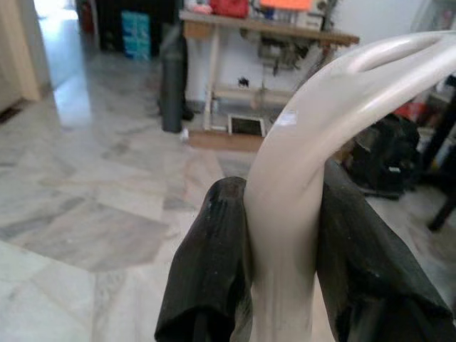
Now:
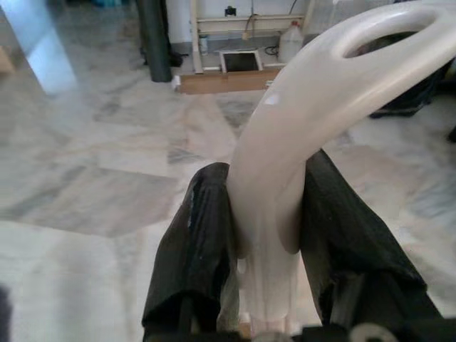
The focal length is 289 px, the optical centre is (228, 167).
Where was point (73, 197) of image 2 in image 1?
[65, 226]
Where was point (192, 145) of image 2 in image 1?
[188, 195]
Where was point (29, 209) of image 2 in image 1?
[21, 231]
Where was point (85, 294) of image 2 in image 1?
[55, 328]
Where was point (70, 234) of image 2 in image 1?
[54, 263]
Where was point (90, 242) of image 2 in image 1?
[73, 274]
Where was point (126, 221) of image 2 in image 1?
[112, 258]
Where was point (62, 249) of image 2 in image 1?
[43, 276]
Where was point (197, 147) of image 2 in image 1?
[192, 198]
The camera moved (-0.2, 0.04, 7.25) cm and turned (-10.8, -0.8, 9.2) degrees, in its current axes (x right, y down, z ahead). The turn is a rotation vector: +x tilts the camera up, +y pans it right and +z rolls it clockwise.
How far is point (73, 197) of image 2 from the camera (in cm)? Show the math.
In image 1: (65, 226)
Lens distortion: small
With the camera's turn undone = (65, 226) rotated by (10.8, 0.8, -9.2) degrees = (82, 195)
Disparity in x = 82 − 73 = 9 px, too small to triangulate
Estimated depth ≈ 101.0 cm
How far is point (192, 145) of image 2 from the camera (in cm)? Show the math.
In image 1: (188, 195)
Lens distortion: small
With the camera's turn undone = (188, 195) rotated by (10.8, 0.8, -9.2) degrees = (193, 146)
Disparity in x = 193 − 192 = 1 px, too small to triangulate
Estimated depth ≈ 122.3 cm
